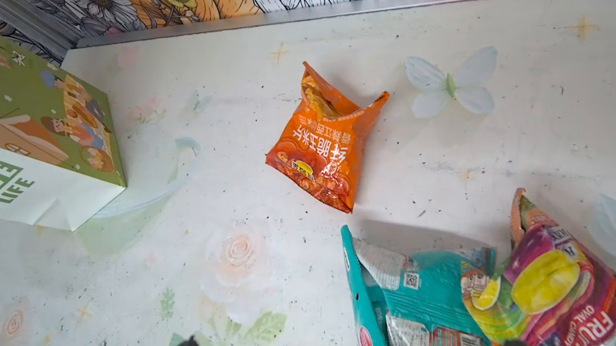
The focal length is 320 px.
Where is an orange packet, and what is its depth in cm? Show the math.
Pixel: (327, 150)
Endpoints: (306, 191), (342, 94)
Size in pixels = sqrt((342 - 306)^2 + (191 - 94)^2) = 103 px
True size: about 11.4 cm
Distance = focal length * true size / size in pixels = 320 * 11.4 / 103 = 35.4 cm
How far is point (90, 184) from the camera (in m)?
0.443
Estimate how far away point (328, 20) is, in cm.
46.4
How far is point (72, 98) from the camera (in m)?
0.492
